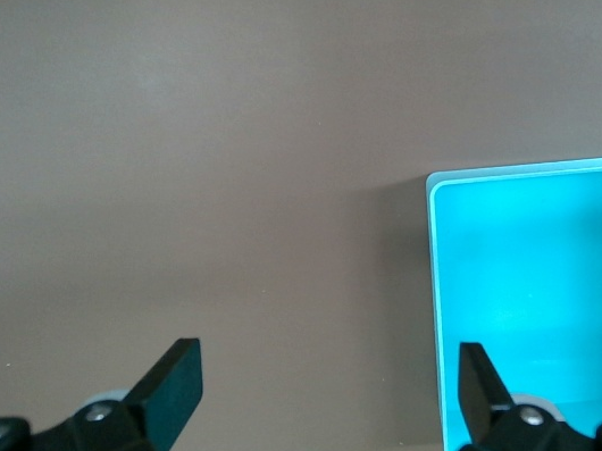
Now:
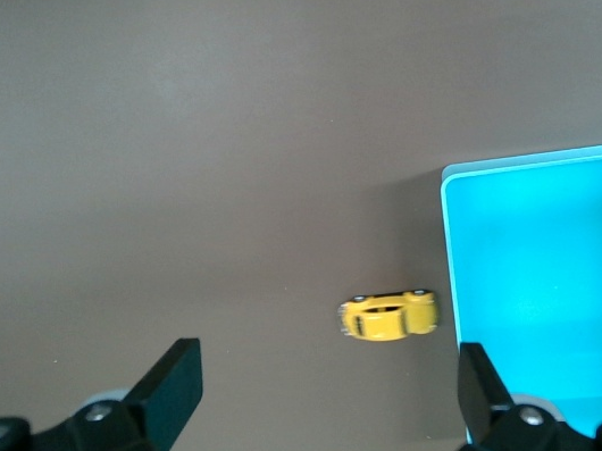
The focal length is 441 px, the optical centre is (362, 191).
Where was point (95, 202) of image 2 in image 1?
[65, 196]
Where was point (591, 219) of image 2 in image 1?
[566, 231]
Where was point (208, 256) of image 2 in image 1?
[184, 255]
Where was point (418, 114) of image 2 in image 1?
[406, 121]
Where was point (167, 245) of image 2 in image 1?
[141, 244]
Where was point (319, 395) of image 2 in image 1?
[293, 401]
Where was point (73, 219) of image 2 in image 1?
[38, 213]
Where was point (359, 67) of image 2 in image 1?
[350, 71]
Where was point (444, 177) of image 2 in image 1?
[432, 184]
